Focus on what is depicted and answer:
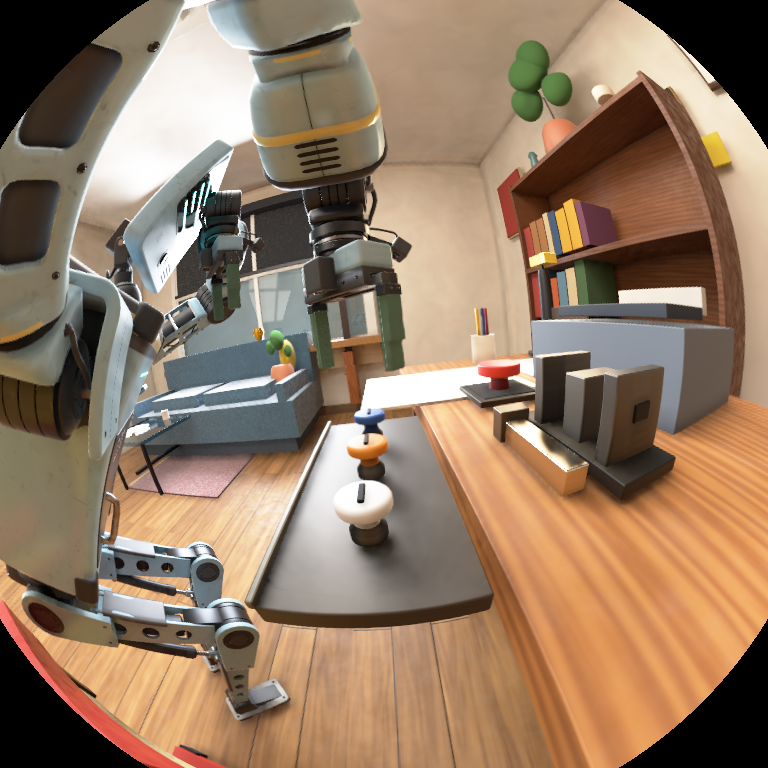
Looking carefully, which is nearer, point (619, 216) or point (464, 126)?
point (619, 216)

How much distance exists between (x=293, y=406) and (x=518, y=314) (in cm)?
248.8

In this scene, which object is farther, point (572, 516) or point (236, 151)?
point (236, 151)

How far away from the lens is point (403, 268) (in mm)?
2860

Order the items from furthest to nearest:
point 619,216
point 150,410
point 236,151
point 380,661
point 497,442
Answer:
point 150,410
point 236,151
point 619,216
point 380,661
point 497,442

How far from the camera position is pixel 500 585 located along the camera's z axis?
14.7cm

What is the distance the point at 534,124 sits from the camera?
1.315 metres

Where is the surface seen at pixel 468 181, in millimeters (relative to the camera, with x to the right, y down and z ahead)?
(1057, -2533, 2621)

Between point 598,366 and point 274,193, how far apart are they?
3659mm

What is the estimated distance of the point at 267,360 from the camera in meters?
2.629

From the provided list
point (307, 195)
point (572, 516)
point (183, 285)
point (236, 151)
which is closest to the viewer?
point (572, 516)

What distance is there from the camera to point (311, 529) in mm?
185

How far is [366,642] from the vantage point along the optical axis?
1.941ft

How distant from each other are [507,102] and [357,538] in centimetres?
310.8

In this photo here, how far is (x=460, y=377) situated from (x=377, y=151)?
62.1 cm

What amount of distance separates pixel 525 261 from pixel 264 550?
222.8 cm

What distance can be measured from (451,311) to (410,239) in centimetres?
96.2

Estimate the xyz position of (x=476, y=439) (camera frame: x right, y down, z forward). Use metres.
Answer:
(0.129, 0.078, 0.359)

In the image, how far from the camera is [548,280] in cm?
83.8

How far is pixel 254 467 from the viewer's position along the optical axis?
6.339ft

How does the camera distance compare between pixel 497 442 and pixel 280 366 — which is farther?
pixel 280 366

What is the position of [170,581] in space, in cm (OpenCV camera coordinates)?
(-99.2, 91.7, 73.7)

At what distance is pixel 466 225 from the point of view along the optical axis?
275.5 centimetres
